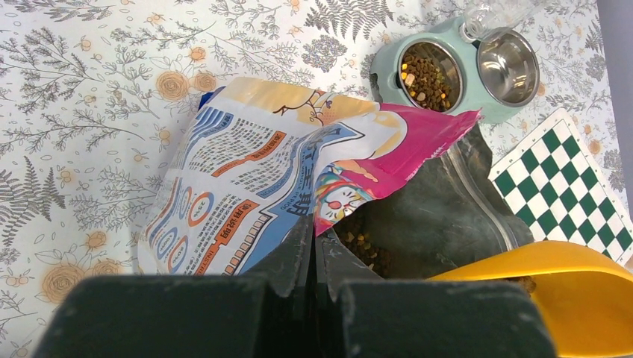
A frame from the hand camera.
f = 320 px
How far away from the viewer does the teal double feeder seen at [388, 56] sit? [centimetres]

47.8 cm

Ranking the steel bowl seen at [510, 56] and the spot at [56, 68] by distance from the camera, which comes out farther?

The steel bowl seen at [510, 56]

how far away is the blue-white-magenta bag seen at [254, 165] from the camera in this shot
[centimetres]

19.9 cm

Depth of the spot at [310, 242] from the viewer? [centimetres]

11.0 cm

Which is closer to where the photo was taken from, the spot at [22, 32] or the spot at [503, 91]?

The spot at [22, 32]

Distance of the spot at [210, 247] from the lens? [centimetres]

17.6 cm

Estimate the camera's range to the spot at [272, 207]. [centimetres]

16.9 cm

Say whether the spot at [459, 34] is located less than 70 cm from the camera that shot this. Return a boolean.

True

